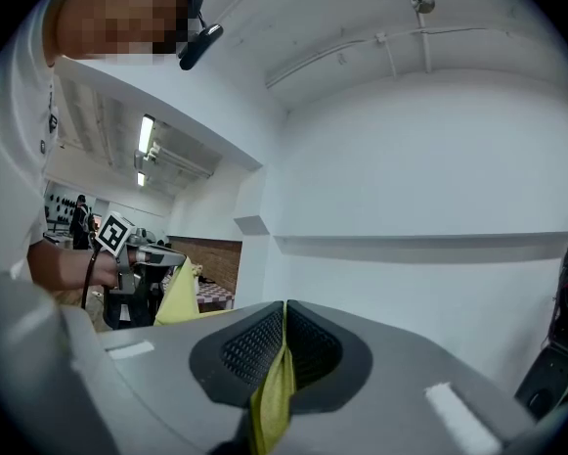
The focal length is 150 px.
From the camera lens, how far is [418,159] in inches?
26.57

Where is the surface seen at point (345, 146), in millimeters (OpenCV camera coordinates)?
(486, -651, 1036)

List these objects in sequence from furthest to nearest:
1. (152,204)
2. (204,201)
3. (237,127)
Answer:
(152,204) → (204,201) → (237,127)

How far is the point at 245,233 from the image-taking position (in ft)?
4.91

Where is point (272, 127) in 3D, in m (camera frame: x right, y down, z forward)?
(-0.137, -1.113, 1.466)

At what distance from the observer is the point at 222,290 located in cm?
180.6

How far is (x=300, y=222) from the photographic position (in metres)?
1.14

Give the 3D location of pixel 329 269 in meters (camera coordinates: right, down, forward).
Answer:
(0.347, 0.319, 1.059)

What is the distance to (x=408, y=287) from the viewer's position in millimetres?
696

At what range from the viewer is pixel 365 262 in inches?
35.82

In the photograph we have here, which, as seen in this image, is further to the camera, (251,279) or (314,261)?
(251,279)

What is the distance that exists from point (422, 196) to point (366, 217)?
364mm

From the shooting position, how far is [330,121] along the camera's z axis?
1189 millimetres

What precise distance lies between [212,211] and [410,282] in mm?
2669

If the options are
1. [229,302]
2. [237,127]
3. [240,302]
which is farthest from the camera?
[229,302]

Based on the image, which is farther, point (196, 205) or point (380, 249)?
point (196, 205)

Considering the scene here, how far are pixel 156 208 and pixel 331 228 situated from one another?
7024mm

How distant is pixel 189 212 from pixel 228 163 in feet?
6.02

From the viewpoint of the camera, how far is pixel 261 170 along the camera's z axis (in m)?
1.35

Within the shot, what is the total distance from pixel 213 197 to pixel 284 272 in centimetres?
198.9

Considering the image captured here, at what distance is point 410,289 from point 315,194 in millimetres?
928

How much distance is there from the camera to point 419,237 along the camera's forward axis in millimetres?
644

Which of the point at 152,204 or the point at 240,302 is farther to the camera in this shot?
the point at 152,204
